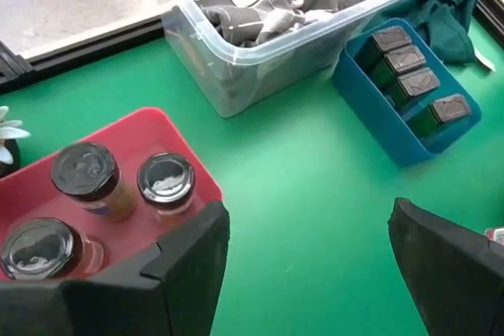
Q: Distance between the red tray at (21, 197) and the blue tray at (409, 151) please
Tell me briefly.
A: Best guess: 42.4 cm.
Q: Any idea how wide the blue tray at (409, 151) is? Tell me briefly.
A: The blue tray at (409, 151): about 18.7 cm.
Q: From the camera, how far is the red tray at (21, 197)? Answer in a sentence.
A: It's roughly 28.9 cm from the lens.
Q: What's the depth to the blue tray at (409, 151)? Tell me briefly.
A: 41.4 cm.
